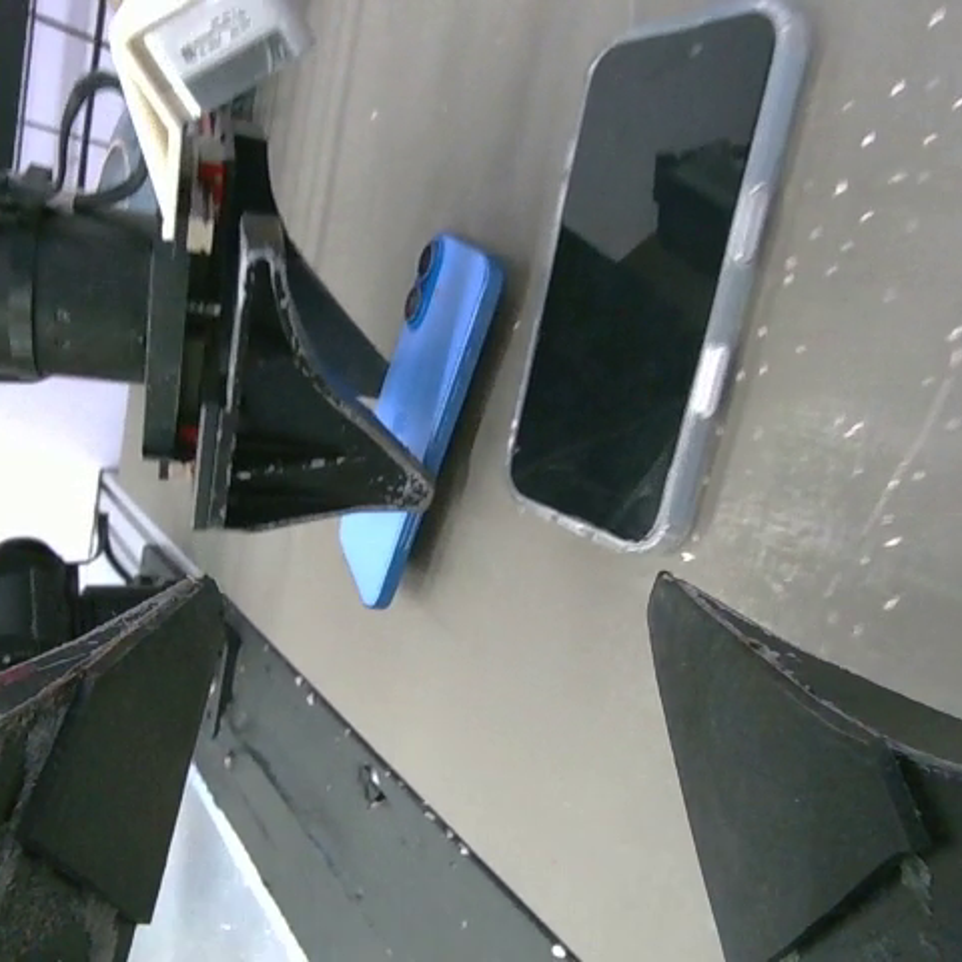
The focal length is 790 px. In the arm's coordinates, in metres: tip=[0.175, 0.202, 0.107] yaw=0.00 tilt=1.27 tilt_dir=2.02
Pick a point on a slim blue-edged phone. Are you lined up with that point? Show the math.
Slim blue-edged phone: at (451, 301)
Where the gripper would land if it went straight down: (742, 601)
Offset right in the picture ~ -0.102 m
Offset up in the picture ~ 0.111 m
Picture right, in the arm's axes = (cos(yaw), sin(yaw)) = (cos(0.00), sin(0.00)) = (1.000, 0.000)
Picture up, in the arm's axes = (-sin(yaw), cos(yaw)) = (0.000, 1.000)
Move = offset right * picture right + offset up * picture up = -0.102 * (1.000, 0.000) + 0.111 * (0.000, 1.000) = (-0.102, 0.111) m
Target = tip + move = (0.175, 0.202) + (-0.102, 0.111) = (0.073, 0.313) m
Length of the move = sqrt((-0.102)**2 + 0.111**2) = 0.151 m
Lined up (within 0.02 m)? 0.151 >= 0.02, so no
